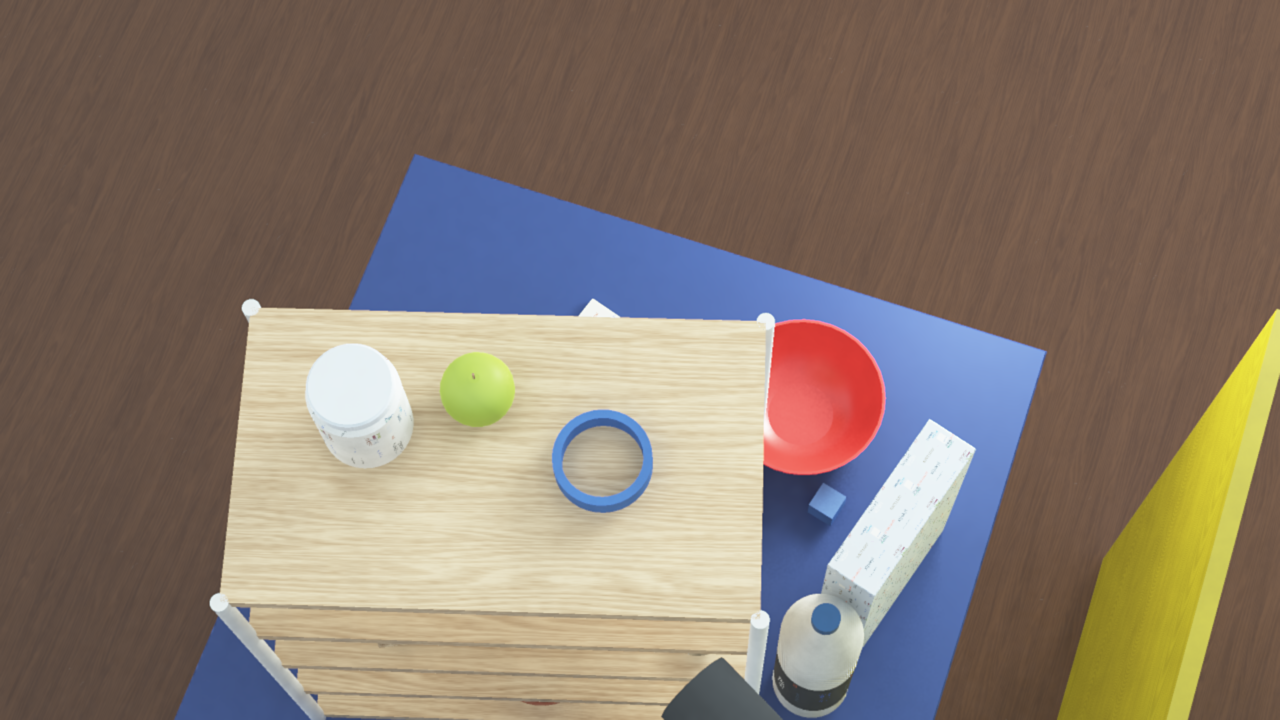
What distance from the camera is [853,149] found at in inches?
139.78

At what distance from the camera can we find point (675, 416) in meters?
2.007

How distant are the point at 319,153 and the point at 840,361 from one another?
1303 mm

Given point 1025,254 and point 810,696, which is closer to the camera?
point 810,696

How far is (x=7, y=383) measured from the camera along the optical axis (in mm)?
3443

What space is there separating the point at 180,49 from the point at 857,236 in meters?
1.189

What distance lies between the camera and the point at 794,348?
8.489ft

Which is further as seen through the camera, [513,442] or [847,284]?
[847,284]

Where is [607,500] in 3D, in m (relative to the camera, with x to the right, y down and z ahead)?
(-0.030, 0.128, 1.956)

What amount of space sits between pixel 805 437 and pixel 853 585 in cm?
39.6

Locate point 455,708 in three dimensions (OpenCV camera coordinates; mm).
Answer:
(-211, 399, 2460)

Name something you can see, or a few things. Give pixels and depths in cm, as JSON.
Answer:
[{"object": "bottle", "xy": [817, 654], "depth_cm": 222.3}]

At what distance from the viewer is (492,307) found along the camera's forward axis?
264.6 centimetres

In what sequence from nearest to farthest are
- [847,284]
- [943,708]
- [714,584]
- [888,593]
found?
[714,584], [888,593], [943,708], [847,284]

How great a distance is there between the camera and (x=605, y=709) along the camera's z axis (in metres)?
2.455

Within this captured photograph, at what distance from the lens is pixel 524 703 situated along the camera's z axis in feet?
8.070

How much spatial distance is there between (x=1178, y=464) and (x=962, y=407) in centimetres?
34.4

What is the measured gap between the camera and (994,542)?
3315 millimetres
